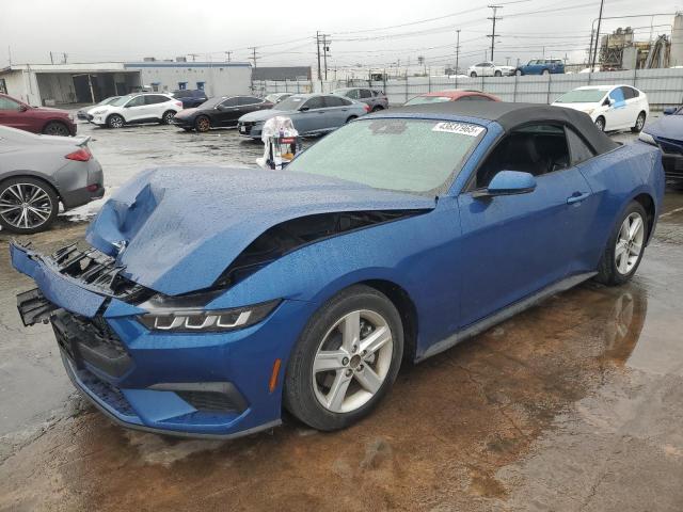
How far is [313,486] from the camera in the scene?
7.79 feet

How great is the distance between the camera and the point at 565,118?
4039mm

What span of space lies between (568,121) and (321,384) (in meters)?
2.73

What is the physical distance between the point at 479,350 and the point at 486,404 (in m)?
0.66

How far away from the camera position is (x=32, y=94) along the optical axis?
5550 cm

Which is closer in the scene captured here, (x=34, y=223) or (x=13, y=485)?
(x=13, y=485)

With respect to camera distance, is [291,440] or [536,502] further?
[291,440]

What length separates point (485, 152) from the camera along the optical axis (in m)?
3.29

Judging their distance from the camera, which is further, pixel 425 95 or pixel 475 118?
pixel 425 95

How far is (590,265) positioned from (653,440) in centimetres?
179

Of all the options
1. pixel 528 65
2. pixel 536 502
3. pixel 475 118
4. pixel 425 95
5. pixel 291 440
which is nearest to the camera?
pixel 536 502

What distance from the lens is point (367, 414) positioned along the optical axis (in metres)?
2.81

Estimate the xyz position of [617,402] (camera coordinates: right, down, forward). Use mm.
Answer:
(1480, 787, 2996)

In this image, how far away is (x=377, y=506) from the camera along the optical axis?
2254 millimetres

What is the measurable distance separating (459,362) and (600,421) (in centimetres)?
87

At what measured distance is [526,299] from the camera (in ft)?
12.0

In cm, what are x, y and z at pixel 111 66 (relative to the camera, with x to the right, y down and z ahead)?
(-2397, -1974, 5819)

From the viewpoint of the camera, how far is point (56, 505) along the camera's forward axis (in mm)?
2316

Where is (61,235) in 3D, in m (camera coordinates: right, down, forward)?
(-3.38, -0.25, 6.74)

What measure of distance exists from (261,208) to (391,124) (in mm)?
1643

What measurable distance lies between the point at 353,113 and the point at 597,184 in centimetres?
1551

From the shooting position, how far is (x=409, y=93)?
3697cm

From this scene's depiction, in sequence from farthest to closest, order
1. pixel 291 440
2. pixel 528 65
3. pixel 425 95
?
pixel 528 65
pixel 425 95
pixel 291 440
